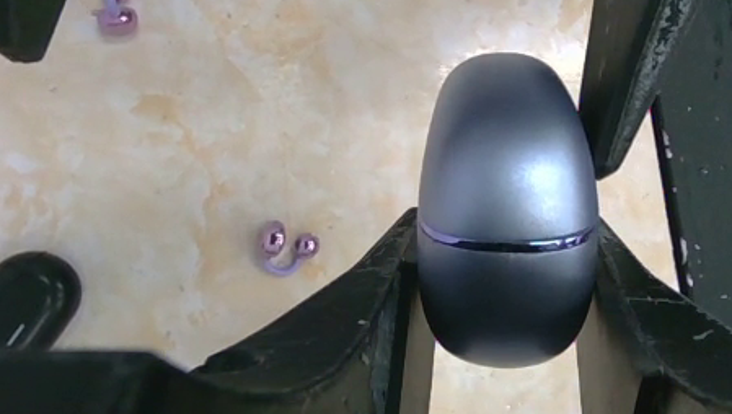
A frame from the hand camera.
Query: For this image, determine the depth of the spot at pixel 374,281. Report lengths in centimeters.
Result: About 11.0cm
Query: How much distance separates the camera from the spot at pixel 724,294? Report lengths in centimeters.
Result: About 39.5cm
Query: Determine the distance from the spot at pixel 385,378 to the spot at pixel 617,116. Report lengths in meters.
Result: About 0.054m
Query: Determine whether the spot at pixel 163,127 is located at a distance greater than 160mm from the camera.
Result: Yes
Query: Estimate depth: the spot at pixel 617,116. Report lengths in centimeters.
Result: About 10.9cm
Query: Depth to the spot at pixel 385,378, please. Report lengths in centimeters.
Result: About 10.1cm
